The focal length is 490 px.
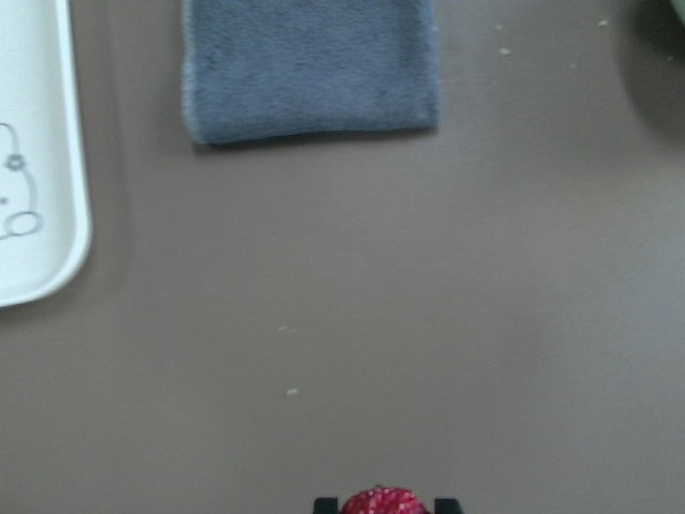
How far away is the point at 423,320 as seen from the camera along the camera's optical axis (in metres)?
0.22

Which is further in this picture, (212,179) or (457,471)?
(212,179)

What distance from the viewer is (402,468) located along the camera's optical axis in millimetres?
214

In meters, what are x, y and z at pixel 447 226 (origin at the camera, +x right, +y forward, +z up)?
(0.049, 0.231, 0.013)

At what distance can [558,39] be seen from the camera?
9.54 inches

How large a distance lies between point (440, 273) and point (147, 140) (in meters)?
0.16

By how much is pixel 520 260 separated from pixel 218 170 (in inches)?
5.92

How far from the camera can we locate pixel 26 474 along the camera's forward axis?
0.748 feet

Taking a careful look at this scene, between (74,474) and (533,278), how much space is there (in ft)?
0.75

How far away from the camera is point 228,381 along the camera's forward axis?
0.746 feet

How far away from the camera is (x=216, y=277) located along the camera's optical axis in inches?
9.29

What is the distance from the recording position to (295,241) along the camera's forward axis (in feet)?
0.77

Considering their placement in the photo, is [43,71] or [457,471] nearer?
[457,471]

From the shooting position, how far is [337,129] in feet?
0.78

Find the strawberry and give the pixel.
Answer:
(383, 501)

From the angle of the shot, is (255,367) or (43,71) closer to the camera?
(255,367)

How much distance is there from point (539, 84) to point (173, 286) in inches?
7.93

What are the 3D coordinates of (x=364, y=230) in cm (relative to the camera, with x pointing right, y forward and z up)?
(1.0, 23.4, 1.2)
